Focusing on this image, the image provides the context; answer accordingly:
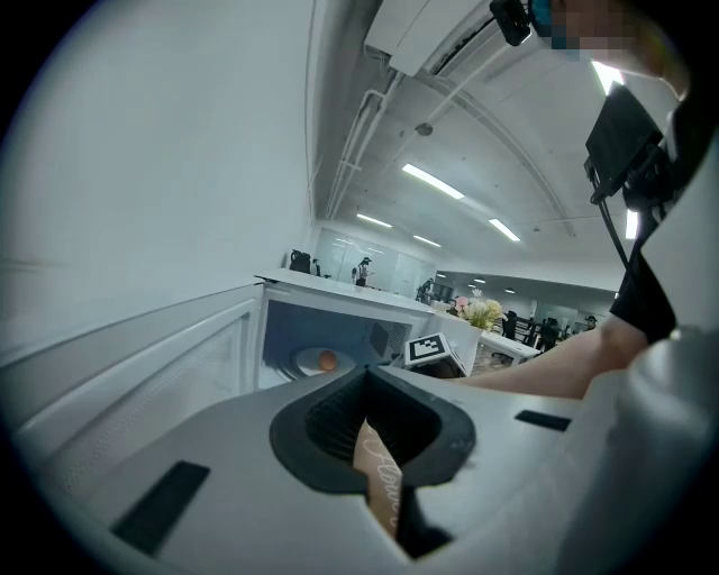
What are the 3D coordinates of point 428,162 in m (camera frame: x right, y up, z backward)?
(1.352, 2.541, -2.939)

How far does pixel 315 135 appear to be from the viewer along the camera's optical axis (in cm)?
149.9

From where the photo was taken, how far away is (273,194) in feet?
3.444

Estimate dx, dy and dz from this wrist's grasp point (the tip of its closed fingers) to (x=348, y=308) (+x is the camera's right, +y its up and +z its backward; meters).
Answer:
(-0.033, 0.012, -0.183)

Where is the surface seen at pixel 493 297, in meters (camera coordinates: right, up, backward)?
(4.829, -0.467, -5.369)

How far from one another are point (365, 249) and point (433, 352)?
538.7cm

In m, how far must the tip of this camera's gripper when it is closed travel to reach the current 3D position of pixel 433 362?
0.143

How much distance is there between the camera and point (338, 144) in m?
2.742

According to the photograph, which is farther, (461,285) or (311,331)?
(461,285)

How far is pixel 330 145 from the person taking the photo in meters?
2.749

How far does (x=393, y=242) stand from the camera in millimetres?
5513

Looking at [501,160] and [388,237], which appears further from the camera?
[388,237]

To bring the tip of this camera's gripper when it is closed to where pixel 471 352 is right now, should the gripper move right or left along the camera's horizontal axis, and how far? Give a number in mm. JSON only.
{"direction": "right", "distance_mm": 308}

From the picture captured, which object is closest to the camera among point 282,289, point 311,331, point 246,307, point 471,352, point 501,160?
point 246,307

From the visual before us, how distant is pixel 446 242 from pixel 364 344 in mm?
6438

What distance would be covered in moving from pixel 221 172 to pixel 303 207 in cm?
235.9

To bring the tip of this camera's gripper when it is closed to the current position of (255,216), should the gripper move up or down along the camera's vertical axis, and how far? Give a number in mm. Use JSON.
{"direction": "up", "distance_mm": 461}

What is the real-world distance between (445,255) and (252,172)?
606.5 centimetres

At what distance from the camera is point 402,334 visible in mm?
366

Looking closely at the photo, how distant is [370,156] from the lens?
329.1 centimetres

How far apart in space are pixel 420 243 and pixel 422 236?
361 mm

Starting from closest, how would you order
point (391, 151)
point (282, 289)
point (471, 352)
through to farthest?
point (282, 289)
point (471, 352)
point (391, 151)

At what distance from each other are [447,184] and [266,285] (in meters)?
3.170

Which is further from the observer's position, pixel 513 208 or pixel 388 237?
pixel 388 237

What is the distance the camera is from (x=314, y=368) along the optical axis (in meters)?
0.375

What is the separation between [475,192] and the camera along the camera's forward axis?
10.778ft

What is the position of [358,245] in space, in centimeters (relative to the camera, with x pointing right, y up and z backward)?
(-14.2, 128.2, -544.0)
